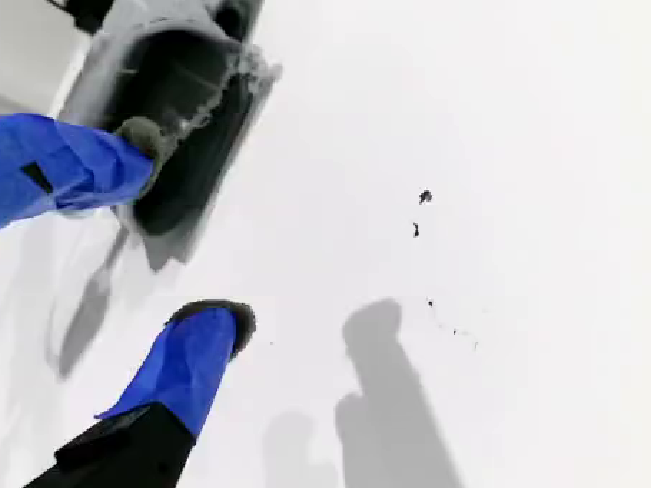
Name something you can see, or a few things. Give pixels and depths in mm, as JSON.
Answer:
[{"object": "towel", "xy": [166, 3], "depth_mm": 236}]

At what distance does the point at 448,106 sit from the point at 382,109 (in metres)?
0.024

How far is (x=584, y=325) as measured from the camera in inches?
4.44

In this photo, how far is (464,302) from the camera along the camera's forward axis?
13.4cm

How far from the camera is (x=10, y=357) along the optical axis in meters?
0.401

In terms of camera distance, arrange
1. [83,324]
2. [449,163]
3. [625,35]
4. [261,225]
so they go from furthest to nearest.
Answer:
[83,324]
[261,225]
[449,163]
[625,35]

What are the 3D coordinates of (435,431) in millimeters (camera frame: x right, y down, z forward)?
(22, 37, 130)

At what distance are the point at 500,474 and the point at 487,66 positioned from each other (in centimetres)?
8.6

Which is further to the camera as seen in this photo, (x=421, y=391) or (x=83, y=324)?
(x=83, y=324)

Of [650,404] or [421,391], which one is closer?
[650,404]

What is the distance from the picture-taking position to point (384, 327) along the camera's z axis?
149mm

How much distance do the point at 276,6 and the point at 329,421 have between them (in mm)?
161

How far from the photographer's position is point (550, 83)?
13.3cm

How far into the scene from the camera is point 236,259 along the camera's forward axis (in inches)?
8.27

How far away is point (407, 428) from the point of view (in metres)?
0.135

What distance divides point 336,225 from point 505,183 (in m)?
0.052

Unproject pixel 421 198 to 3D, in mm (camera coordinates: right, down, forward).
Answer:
(22, -11, 152)

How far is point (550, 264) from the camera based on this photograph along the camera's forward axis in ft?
0.399
